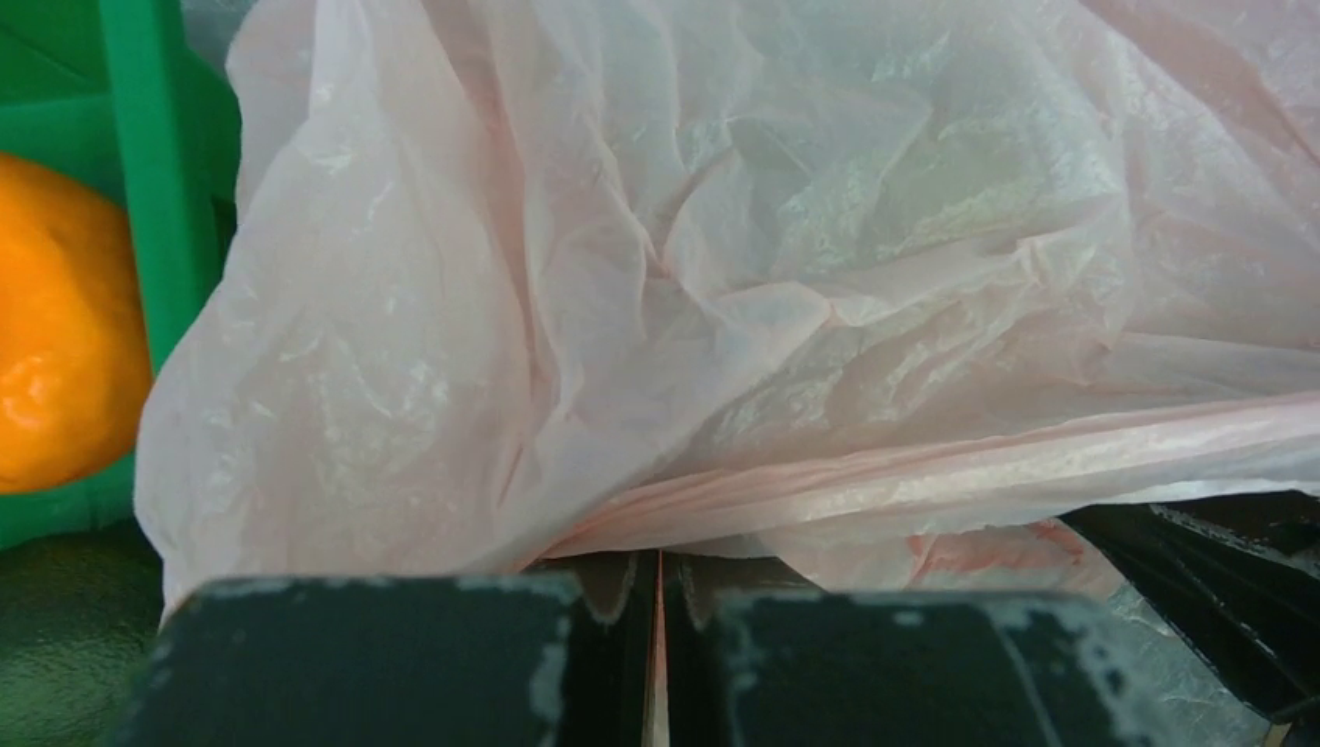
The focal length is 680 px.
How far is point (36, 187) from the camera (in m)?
0.151
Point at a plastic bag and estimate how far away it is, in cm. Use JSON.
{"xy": [968, 193], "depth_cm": 15.3}
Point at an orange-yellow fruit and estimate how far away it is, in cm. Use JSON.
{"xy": [75, 364], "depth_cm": 14.9}
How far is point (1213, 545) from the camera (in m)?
0.159
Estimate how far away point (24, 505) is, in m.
0.193
